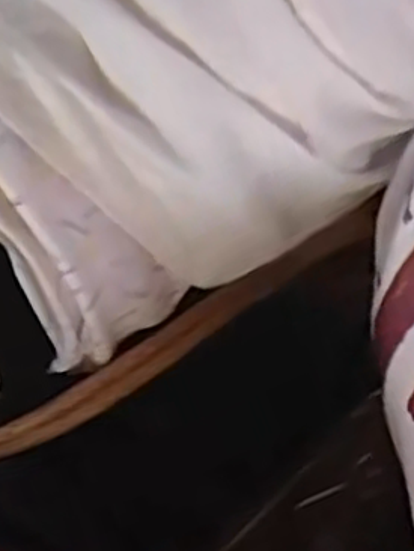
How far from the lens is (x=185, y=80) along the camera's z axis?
0.269 meters

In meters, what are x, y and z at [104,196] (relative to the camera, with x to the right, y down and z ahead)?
(-0.029, -0.022, 0.274)

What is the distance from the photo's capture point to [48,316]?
278 mm

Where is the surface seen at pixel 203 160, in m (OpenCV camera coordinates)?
(-0.001, -0.033, 0.279)

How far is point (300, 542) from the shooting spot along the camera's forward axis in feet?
1.426

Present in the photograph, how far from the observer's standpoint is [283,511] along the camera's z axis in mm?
457

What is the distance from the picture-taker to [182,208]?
0.284 meters

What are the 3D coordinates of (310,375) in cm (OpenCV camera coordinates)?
(5.2, 5.1, 47.5)

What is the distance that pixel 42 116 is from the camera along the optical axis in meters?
0.267

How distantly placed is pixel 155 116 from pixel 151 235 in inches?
1.38

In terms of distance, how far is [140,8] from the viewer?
0.876 ft

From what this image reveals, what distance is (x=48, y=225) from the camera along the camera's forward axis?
266 mm

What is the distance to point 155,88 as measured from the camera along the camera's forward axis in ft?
0.891
